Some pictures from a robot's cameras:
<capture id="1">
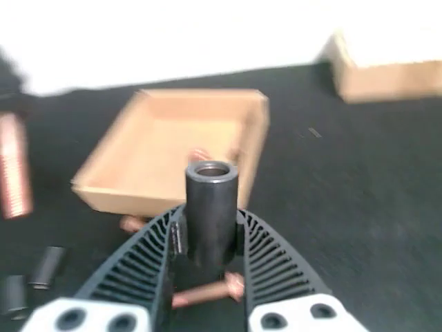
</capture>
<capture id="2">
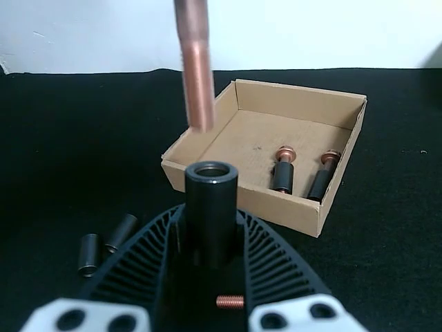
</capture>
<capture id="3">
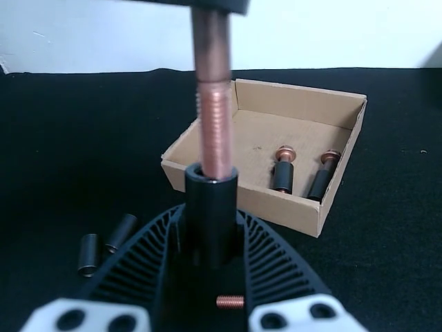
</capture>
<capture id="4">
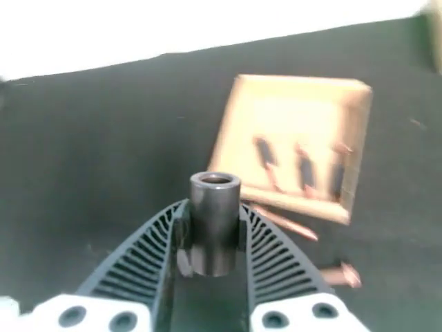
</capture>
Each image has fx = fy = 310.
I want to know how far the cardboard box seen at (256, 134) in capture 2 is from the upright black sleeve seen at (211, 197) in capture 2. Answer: 10.1 inches
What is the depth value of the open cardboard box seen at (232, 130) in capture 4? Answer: 16.0 inches
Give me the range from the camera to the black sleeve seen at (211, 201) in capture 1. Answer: 4.5 inches
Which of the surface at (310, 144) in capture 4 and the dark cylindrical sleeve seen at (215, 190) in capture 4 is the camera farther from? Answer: the surface at (310, 144) in capture 4
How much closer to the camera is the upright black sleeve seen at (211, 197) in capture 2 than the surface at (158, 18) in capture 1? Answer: 12.3 inches
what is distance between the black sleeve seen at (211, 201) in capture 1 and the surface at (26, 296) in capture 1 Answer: 10.3 inches
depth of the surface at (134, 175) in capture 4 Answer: 18.8 inches
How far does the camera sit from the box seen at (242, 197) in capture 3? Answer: 11.0 inches
